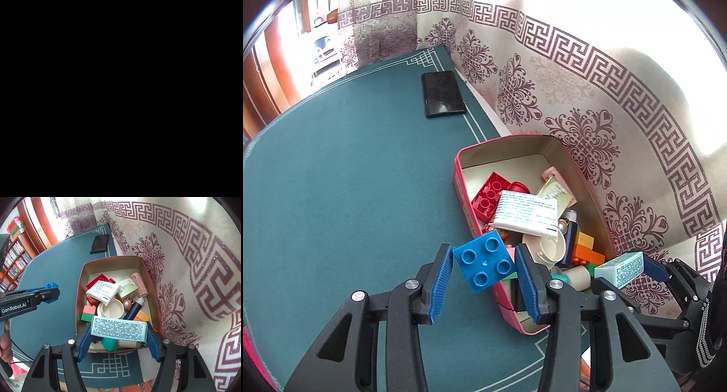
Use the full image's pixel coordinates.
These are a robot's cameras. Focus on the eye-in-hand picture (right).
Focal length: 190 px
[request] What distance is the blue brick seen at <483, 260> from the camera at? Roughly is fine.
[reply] Approximately 11 centimetres.
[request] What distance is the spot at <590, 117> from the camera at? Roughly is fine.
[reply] Approximately 21 centimetres.
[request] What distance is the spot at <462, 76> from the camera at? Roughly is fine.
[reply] Approximately 38 centimetres.
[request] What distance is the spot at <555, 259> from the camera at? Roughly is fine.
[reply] Approximately 21 centimetres.
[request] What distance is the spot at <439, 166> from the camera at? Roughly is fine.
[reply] Approximately 28 centimetres.
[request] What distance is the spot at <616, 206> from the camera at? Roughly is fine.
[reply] Approximately 21 centimetres.
